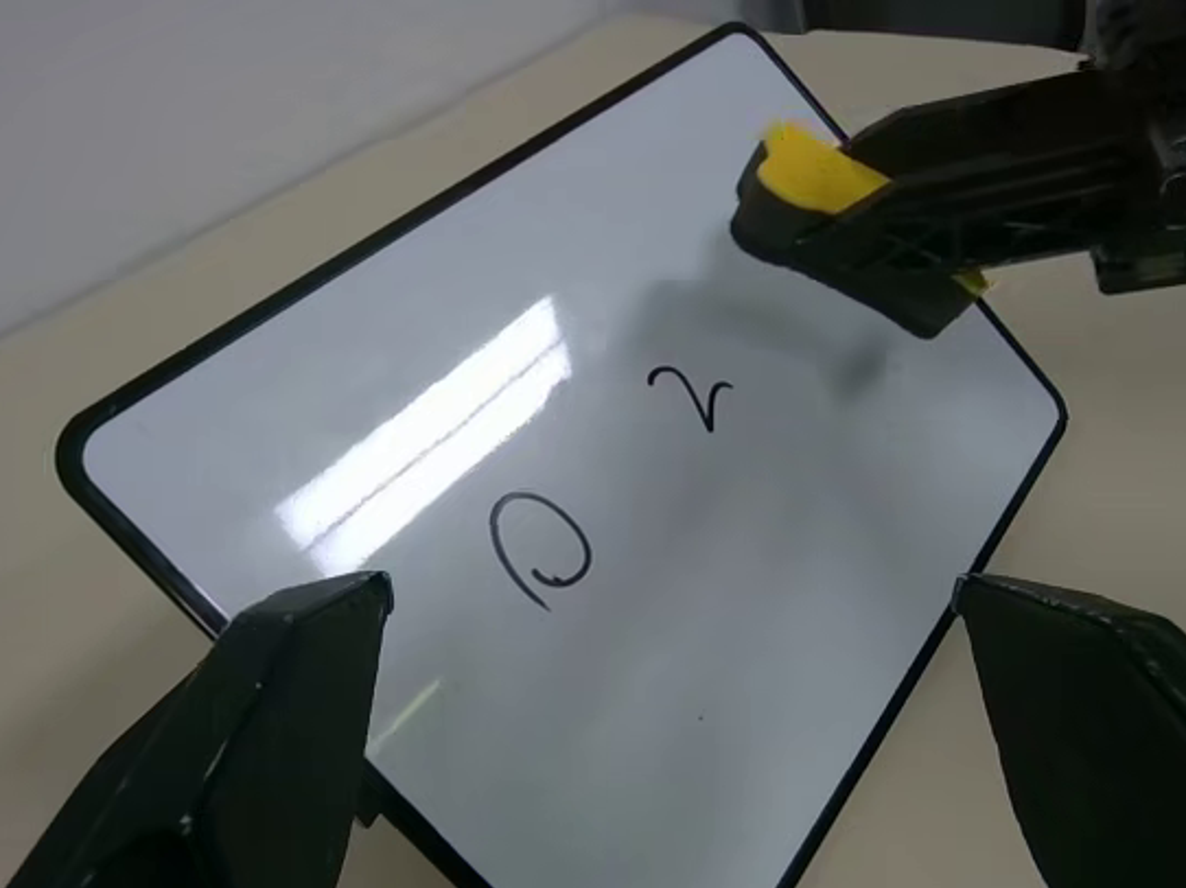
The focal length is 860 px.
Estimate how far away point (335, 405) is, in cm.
20.9
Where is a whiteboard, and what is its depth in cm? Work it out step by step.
Position in the image: (563, 504)
Endpoints: (383, 230), (867, 756)
Apparent size = √((867 − 383)² + (756 − 230)²) = 715 px
Physical size ≈ 19.7 cm
Depth = focal length × physical size ÷ apparent size = 860 × 19.7 ÷ 715 = 23.7 cm
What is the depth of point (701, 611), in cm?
23.6
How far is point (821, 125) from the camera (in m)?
0.318
